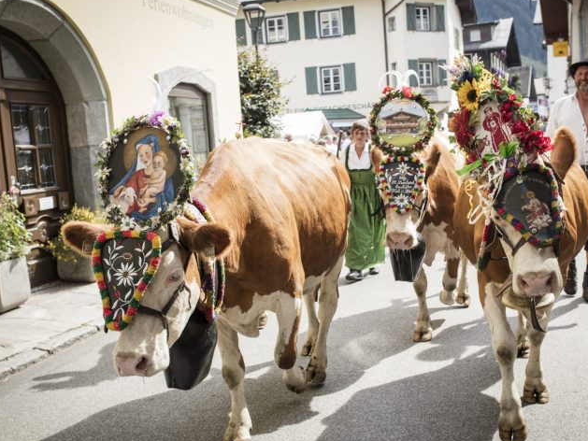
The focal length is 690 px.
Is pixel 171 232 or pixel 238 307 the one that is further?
pixel 238 307

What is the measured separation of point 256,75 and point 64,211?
7.39 meters

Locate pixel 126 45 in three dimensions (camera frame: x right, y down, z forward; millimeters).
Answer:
(-2431, -2548, 10082)

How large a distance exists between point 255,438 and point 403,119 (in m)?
2.85

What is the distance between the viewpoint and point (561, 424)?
393 centimetres

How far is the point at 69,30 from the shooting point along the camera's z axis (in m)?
8.95

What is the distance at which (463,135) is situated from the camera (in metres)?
4.05

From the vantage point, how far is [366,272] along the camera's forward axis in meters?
9.16

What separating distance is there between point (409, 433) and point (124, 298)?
6.32 ft

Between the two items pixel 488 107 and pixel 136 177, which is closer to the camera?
pixel 136 177

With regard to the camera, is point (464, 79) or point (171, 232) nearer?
point (171, 232)

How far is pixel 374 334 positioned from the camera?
20.1 ft

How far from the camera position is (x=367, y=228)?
6632 mm

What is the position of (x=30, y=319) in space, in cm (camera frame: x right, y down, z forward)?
(-278, 104, 730)

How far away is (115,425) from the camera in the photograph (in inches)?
176

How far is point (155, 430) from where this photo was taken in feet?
14.2

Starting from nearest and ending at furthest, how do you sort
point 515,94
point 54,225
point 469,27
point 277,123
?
point 515,94, point 54,225, point 277,123, point 469,27

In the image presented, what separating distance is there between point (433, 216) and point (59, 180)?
5550 millimetres

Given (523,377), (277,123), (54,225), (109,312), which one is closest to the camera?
(109,312)

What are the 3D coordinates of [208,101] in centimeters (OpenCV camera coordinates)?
(-159, -223, 1293)

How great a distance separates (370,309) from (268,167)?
9.83 feet

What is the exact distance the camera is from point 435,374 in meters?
4.96

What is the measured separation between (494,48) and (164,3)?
177 feet
